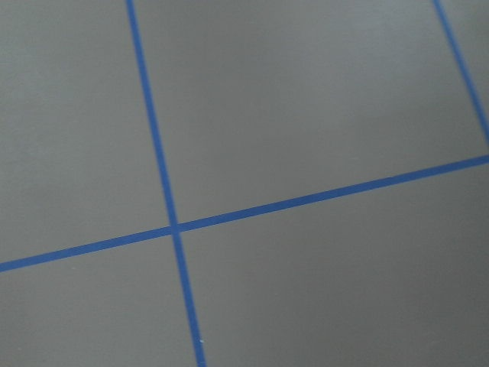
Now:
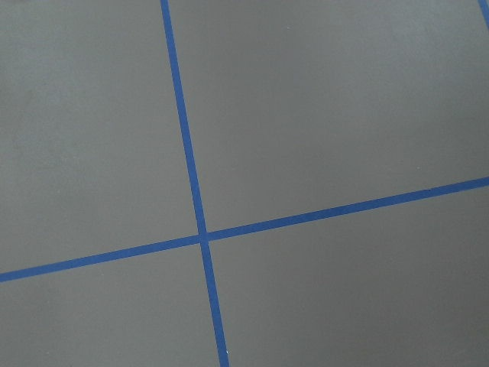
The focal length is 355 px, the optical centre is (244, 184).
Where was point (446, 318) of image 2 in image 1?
[472, 310]
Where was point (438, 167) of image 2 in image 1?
[466, 152]
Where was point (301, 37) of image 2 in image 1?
[322, 13]
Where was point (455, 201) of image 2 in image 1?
[484, 188]
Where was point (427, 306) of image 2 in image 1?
[452, 298]
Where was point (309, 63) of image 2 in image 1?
[331, 40]
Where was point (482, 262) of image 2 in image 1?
out of view
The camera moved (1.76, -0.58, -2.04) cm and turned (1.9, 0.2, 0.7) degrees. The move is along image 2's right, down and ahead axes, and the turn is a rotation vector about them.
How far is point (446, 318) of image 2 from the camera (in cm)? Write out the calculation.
Match in image 1: (472, 310)
Lens distortion: small
With the camera's turn undone = (472, 310) rotated by (-1.9, -0.2, -0.7) degrees = (475, 320)
Disparity in x = 475 - 446 = 29 px
Pixels from centre = 475 - 244 = 231 px
Depth = (focal length * move right - pixels from centre * move ahead) / disparity = (355 * 1.76 - 231 * (-2.04)) / 29 = (624.8 - (-471.24)) / 29 = 1096.04 / 29 = 37.8 cm
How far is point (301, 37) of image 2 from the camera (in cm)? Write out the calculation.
Match in image 1: (322, 13)
Lens distortion: small
With the camera's turn undone = (322, 13) rotated by (-1.9, -0.2, -0.7) degrees = (318, 26)
Disparity in x = 318 - 301 = 17 px
Pixels from centre = 318 - 244 = 74 px
Depth = (focal length * move right - pixels from centre * move ahead) / disparity = (355 * 1.76 - 74 * (-2.04)) / 17 = (624.8 - (-150.96)) / 17 = 775.76 / 17 = 45.6 cm
